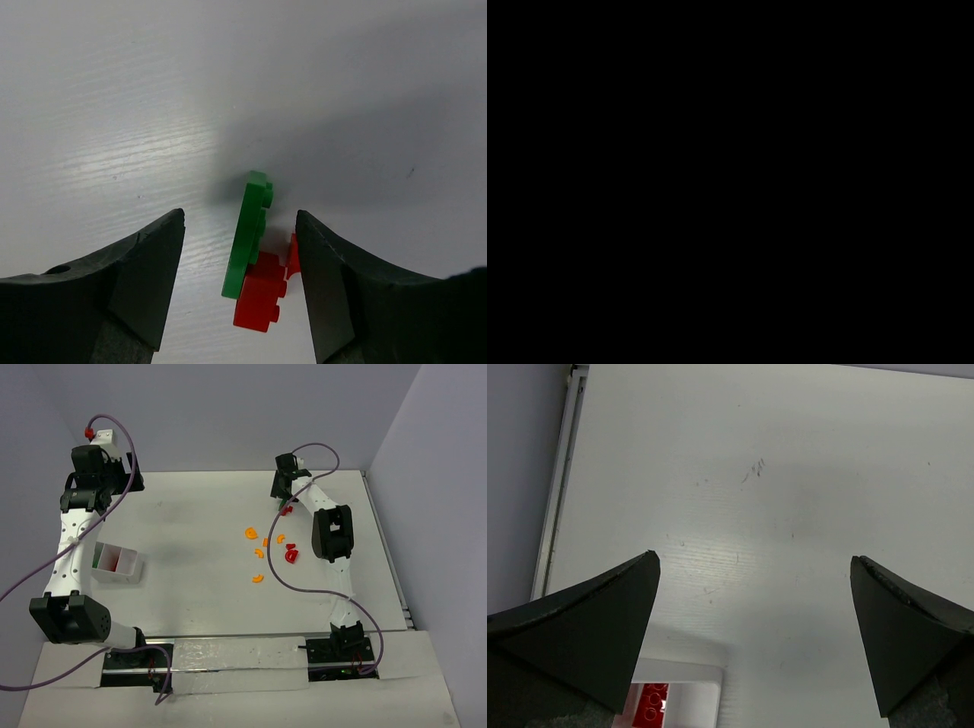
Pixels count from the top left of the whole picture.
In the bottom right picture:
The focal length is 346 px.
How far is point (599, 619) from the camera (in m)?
0.098
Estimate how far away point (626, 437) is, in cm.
46.5
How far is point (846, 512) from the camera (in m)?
0.466
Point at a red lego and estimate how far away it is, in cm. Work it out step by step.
Pixel: (650, 703)
Edges: (639, 704), (664, 708)
Span in the image = sqrt((664 - 639)^2 + (708 - 704)^2) = 25 px
Physical span ≈ 2.7 cm
Distance = focal length * physical span / span in the image = 346 * 2.7 / 25 = 37.4 cm
